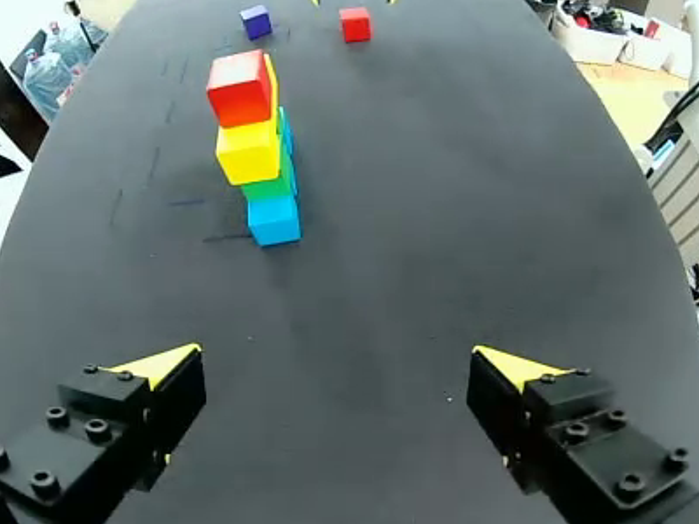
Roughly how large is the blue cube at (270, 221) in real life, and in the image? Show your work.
Physical span ≈ 3.4 cm
Edge pixels: (248, 224), (299, 218)
Span in the image = √((299 - 248)² + (224 - 218)²) = 51 px
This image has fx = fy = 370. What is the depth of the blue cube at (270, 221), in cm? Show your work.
Distance = focal length × physical span / span in the image = 370 × 3.4 / 51 = 24.7 cm
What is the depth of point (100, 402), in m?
0.06
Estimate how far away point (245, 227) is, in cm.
27.3
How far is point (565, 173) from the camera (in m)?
0.27
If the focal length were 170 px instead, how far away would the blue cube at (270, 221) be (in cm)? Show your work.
Distance = focal length × physical span / span in the image = 170 × 3.4 / 51 = 11.3 cm
